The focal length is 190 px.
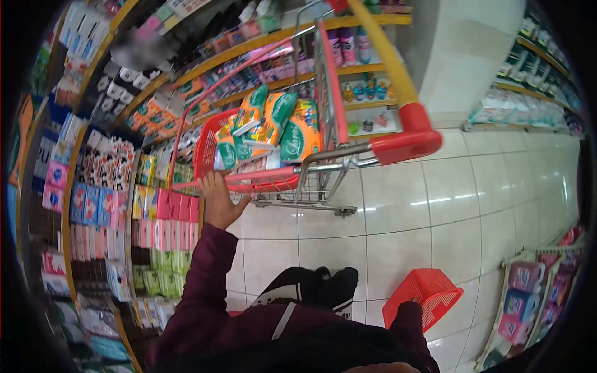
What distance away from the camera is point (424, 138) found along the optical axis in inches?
6.16

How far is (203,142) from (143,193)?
66.4cm

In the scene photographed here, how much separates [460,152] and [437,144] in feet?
4.124

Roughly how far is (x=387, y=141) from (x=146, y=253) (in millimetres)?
1738

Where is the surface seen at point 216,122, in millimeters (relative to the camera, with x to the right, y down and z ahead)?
(-332, -240, 671)

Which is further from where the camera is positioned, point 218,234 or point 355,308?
point 355,308

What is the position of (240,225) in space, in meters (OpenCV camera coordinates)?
(-0.434, 0.299, 1.293)

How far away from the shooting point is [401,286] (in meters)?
0.713

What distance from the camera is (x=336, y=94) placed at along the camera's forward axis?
0.265 m

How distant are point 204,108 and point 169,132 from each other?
1.131 feet

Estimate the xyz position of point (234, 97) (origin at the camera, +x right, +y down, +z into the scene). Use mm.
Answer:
(-323, -414, 813)

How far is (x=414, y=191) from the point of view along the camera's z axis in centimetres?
100.9

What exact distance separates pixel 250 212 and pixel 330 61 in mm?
1158

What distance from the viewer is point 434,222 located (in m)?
0.922

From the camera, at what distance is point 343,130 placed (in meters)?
0.250

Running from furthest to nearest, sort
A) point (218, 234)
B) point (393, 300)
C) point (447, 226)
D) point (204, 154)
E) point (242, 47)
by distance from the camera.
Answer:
point (447, 226)
point (393, 300)
point (204, 154)
point (242, 47)
point (218, 234)

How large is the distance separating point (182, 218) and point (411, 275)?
142.9 centimetres

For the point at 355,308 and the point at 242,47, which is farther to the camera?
the point at 355,308

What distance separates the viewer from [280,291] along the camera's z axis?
1.924 ft

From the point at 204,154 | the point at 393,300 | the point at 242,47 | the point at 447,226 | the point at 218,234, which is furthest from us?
the point at 447,226

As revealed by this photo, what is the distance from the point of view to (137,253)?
1.072 m

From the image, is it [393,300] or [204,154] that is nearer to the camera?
[204,154]

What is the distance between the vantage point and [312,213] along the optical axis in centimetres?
119.3
